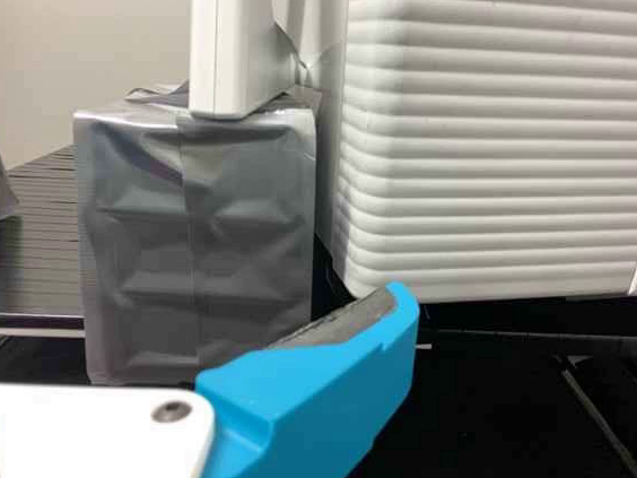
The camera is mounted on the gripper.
- Let me know the depth of the surface at (279, 331).
- 8.7 inches
- I'd like to know how much farther the surface at (472, 439) is than the surface at (460, 92) from where the camera is.
- 9.4 inches
- Is the surface at (6, 300) nearer to the point the photo was taken from than the surface at (351, 121)? Write 1 for yes and 0 for no.
- 0
- Estimate the distance between the camera and the surface at (241, 161).
- 7.5 inches
- how far away is the surface at (250, 11) from the surface at (279, 331)
- 5.1 inches
